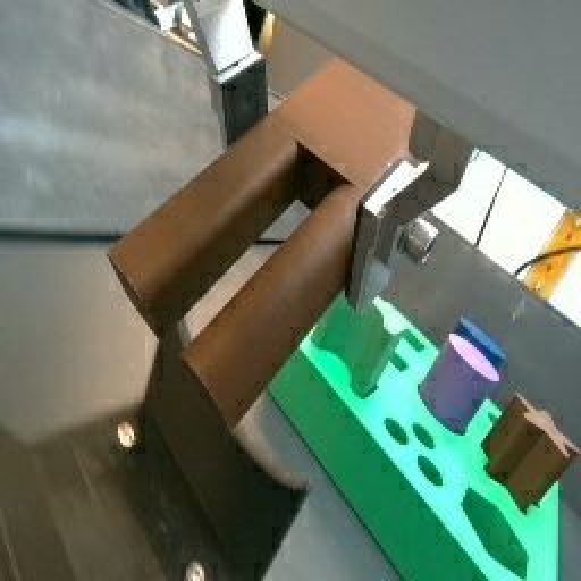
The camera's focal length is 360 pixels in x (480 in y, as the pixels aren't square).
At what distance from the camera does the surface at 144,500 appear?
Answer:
around 199 mm
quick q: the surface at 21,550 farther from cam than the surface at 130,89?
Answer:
no
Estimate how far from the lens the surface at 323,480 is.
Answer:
around 283 mm
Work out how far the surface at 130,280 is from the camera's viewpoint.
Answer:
around 114 mm
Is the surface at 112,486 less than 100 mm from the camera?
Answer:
no
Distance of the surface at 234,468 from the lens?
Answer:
around 193 mm
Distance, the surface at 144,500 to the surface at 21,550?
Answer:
around 67 mm
